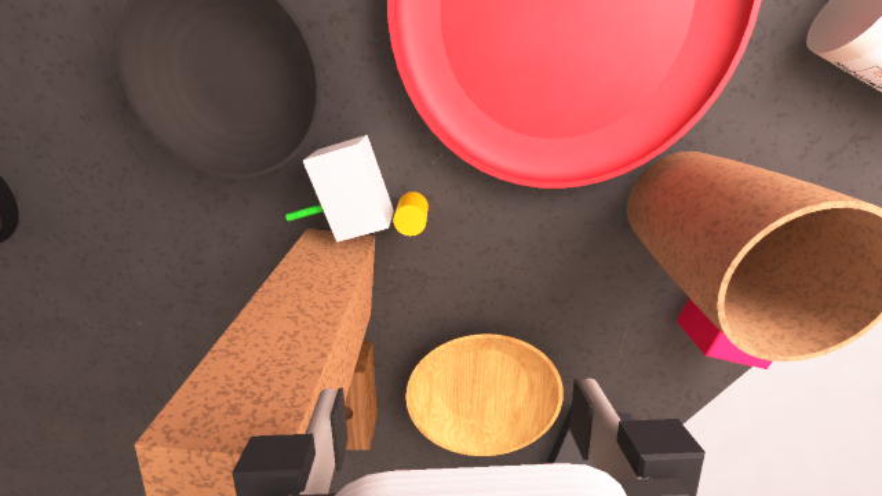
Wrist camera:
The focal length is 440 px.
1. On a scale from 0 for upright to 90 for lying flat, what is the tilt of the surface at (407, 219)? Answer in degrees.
90
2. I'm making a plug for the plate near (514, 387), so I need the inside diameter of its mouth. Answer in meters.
0.147
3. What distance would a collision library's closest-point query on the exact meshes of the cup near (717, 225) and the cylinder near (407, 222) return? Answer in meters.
0.167
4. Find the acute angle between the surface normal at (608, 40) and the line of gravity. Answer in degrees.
0
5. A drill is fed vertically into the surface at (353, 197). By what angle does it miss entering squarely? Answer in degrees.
0
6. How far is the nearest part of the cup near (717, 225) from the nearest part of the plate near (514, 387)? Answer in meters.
0.132
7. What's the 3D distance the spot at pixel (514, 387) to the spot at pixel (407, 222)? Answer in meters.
0.221
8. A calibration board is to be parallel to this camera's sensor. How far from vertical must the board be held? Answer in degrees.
66
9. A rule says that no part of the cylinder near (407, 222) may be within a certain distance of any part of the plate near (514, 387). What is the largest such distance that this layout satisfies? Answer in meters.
0.115
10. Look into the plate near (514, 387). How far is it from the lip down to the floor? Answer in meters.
0.018
